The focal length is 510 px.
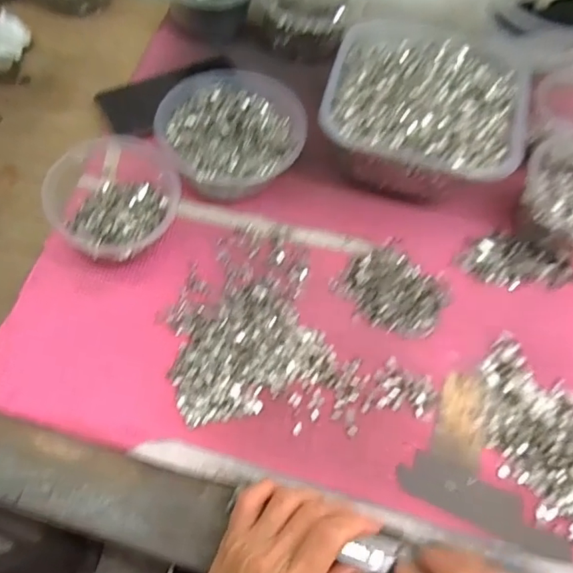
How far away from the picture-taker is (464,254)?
0.497 metres

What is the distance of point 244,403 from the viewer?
15.64 inches

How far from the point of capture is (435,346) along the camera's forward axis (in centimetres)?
45.1

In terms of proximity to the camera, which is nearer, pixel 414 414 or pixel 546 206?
pixel 414 414

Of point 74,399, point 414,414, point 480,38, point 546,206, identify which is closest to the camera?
point 74,399

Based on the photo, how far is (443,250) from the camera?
49.4 cm

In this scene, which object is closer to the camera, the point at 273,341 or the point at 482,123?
the point at 273,341

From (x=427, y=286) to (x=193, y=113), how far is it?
0.880ft

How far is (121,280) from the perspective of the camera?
43.1cm

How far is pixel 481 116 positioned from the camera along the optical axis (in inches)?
19.39

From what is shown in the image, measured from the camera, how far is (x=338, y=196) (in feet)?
1.673

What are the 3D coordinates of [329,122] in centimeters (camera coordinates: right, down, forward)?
(3.5, -14.7, 46.5)

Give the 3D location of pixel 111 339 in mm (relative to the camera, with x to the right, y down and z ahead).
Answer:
(-147, 45, 406)

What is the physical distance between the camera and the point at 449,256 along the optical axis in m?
0.492

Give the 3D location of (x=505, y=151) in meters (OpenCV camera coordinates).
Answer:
(0.184, -0.117, 0.472)

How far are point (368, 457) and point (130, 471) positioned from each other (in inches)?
7.10

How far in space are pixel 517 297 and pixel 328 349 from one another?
0.600 ft

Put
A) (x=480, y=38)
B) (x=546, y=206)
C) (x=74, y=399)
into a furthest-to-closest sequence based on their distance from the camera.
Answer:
(x=480, y=38) > (x=546, y=206) > (x=74, y=399)

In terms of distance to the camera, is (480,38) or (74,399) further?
(480,38)

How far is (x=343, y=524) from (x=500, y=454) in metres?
0.159

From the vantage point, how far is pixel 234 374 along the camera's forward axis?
404 millimetres

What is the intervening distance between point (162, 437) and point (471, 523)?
23.1 centimetres

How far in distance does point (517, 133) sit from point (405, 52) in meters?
0.132
